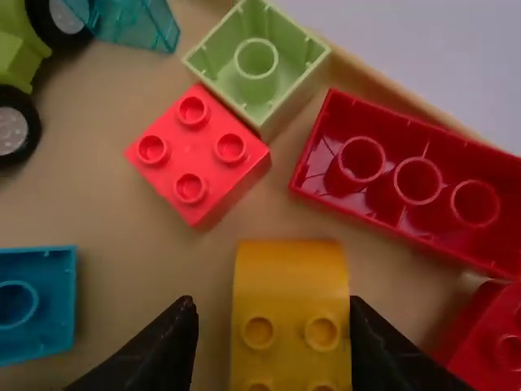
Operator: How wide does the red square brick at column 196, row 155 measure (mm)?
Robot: 34 mm.
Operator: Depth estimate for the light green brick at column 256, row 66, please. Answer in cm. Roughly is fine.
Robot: 10 cm.
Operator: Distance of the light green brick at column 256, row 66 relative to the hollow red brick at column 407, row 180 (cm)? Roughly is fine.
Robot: 6 cm.
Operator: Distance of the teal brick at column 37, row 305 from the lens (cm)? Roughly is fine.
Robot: 9 cm.
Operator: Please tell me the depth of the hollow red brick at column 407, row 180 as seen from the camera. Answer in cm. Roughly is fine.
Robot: 9 cm.
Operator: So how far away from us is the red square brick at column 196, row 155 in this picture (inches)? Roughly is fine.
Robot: 4 in.
